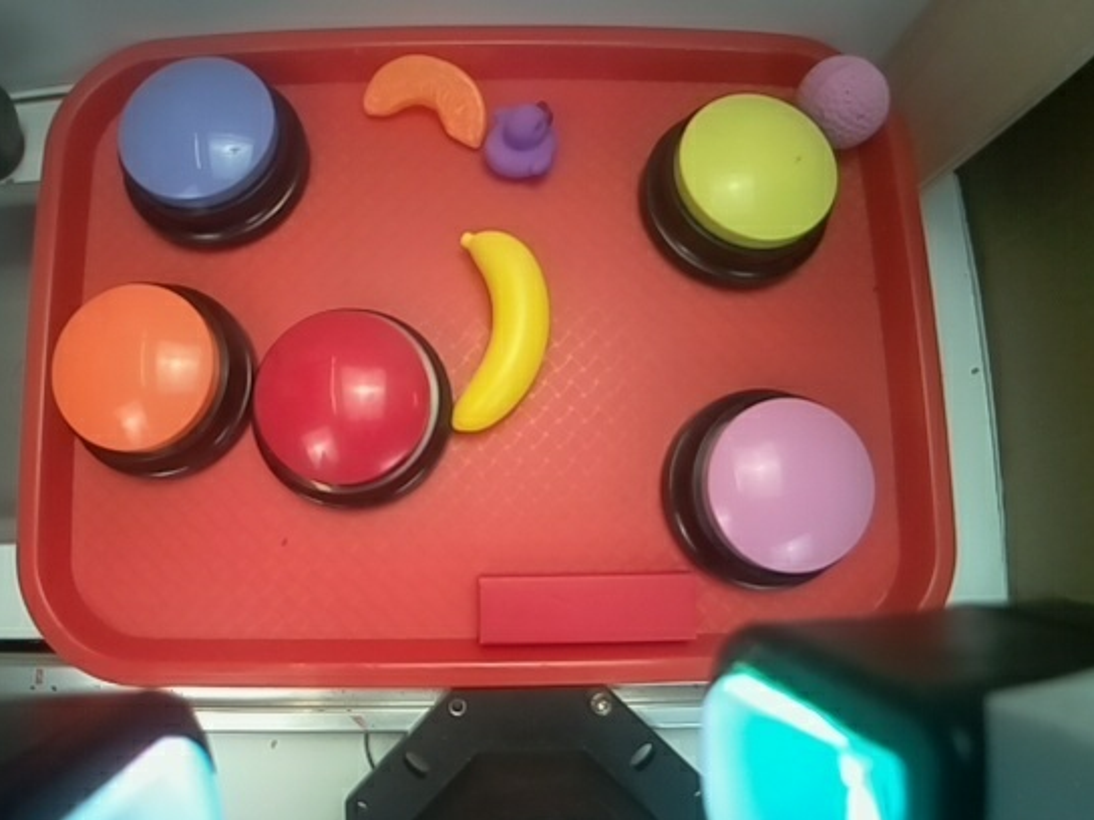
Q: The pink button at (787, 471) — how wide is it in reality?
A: 0.069 meters.
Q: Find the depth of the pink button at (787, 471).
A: 0.257 meters.
